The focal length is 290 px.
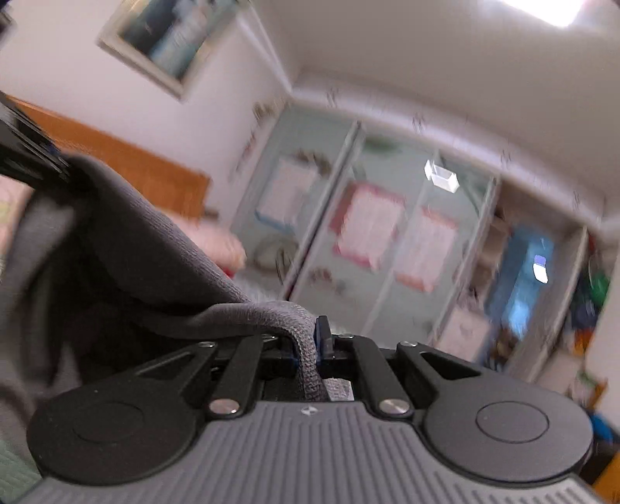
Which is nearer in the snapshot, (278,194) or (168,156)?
(168,156)

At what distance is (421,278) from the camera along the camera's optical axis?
7.365 ft

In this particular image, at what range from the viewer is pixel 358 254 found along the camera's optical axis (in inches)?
93.75

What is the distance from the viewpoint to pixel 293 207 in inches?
100.51

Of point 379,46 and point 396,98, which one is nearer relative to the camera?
point 379,46

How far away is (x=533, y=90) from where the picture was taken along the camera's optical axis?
136.3 centimetres

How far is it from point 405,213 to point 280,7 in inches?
80.18

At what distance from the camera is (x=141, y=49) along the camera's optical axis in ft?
3.442

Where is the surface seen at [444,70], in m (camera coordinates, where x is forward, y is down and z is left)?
(1.750, -1.444, -1.035)

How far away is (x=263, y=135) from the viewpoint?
2500 millimetres

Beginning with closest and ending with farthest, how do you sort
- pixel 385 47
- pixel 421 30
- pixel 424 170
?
pixel 421 30 < pixel 385 47 < pixel 424 170

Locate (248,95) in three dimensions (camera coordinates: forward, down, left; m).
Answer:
(2.059, -1.300, 0.514)

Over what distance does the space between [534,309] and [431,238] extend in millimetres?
1579

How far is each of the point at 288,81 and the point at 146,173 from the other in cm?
175.1

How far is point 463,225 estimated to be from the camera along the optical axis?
7.097ft

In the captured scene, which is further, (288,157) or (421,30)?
(288,157)

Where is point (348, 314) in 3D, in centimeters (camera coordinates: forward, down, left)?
(238.3, 49.5, -30.8)

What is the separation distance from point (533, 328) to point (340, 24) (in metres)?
3.261

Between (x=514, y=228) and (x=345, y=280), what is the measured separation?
1.711 metres

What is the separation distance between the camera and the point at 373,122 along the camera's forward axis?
2343mm

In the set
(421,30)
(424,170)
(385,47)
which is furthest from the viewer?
(424,170)

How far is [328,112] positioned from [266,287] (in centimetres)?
173.1

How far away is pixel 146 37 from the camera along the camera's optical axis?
103.1 centimetres
